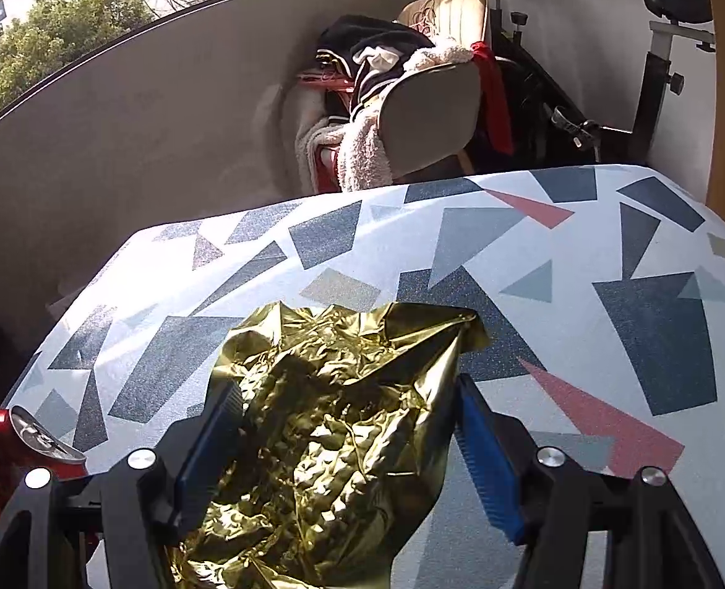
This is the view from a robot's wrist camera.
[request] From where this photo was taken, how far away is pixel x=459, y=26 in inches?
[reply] 33.8 inches.
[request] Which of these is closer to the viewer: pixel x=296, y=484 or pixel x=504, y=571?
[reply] Pixel x=296, y=484.
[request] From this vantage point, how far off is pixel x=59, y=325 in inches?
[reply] 18.3 inches.
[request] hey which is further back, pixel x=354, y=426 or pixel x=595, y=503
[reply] Pixel x=354, y=426.
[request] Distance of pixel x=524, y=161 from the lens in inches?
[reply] 41.5 inches.
